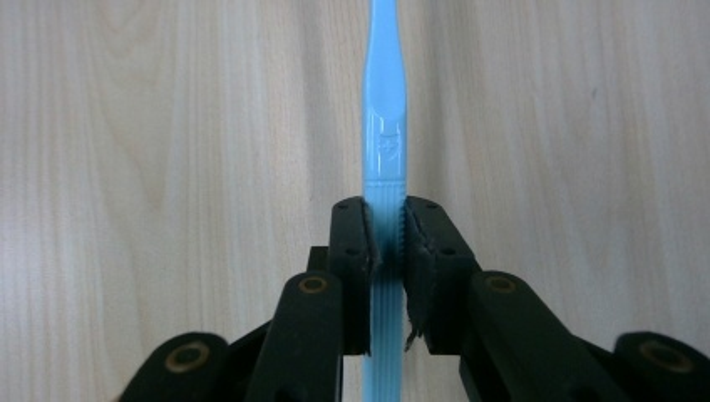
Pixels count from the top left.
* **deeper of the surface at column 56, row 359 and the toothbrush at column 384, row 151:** The surface at column 56, row 359.
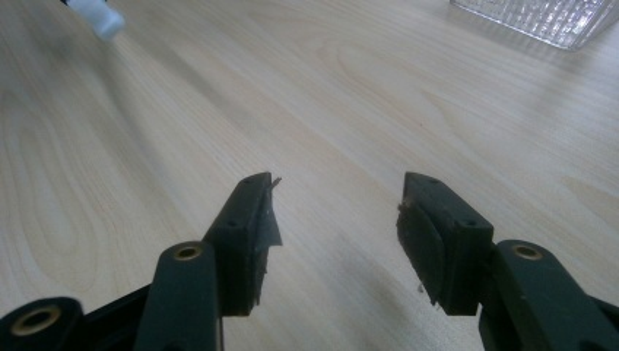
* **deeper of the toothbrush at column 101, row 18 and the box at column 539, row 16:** The box.
